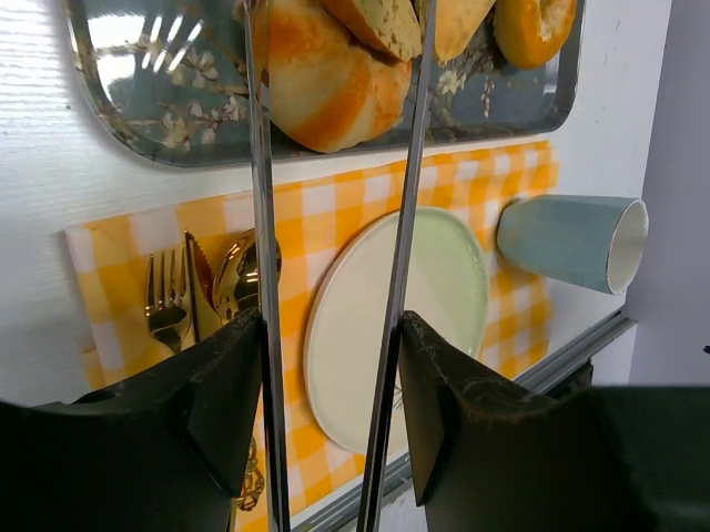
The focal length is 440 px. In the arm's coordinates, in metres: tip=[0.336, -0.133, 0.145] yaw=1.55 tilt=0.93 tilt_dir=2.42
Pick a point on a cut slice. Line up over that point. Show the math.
Cut slice: pixel (385, 24)
Going straight down, the gripper lands at: (192, 261)
Gap right in the picture: about 0.085 m
Gap up in the picture: about 0.124 m
Picture right, in the arm's axes = (cos(yaw), sin(yaw)) = (cos(1.55), sin(1.55)) = (0.021, 1.000)
Picture up, in the arm's axes = (-sin(yaw), cos(yaw)) = (-1.000, 0.021)
Move = gap right * picture right + gap up * picture up = 0.085 * (0.021, 1.000) + 0.124 * (-1.000, 0.021) = (-0.122, 0.088) m
Target = tip + move = (0.336, -0.133) + (-0.122, 0.088) = (0.214, -0.045) m
Length of the move = sqrt((-0.122)^2 + 0.088^2) = 0.150 m
Lined up already (within 0.02 m)? 0.150 >= 0.02, so no
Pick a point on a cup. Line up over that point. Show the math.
Cup: pixel (582, 241)
Going straight down, the gripper lands at: (192, 261)
Gap right in the picture: about 0.292 m
Gap up in the picture: about -0.006 m (measured parallel to the ground, though from here the point appears above the landing spot)
Picture right, in the arm's axes = (cos(yaw), sin(yaw)) = (cos(1.55), sin(1.55)) = (0.021, 1.000)
Picture up, in the arm's axes = (-sin(yaw), cos(yaw)) = (-1.000, 0.021)
Move = gap right * picture right + gap up * picture up = 0.292 * (0.021, 1.000) + (-0.006) * (-1.000, 0.021) = (0.012, 0.292) m
Target = tip + move = (0.336, -0.133) + (0.012, 0.292) = (0.348, 0.159) m
Length of the move = sqrt(0.012^2 + 0.292^2) = 0.292 m
Lined up already (within 0.02 m)? 0.292 >= 0.02, so no
